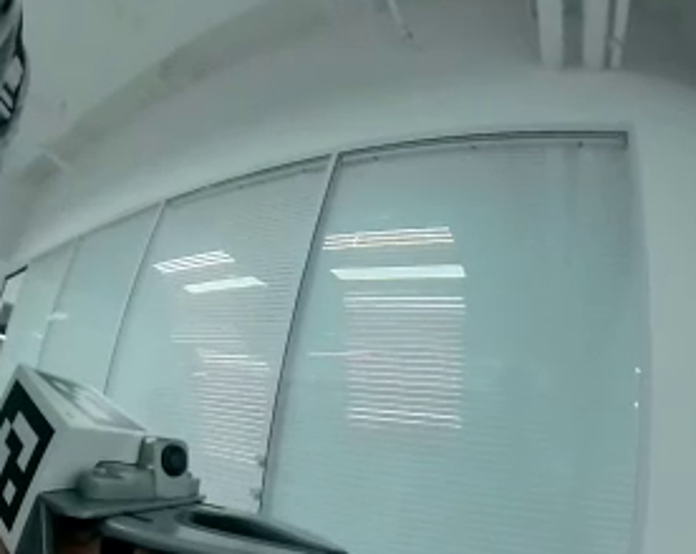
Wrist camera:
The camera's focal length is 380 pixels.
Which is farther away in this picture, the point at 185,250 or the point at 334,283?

The point at 185,250

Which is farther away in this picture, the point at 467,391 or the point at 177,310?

The point at 177,310

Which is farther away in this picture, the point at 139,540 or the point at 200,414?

The point at 200,414

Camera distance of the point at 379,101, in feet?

5.4 ft

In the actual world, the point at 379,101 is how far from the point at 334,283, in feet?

2.7 ft

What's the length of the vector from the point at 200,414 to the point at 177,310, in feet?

1.6 ft

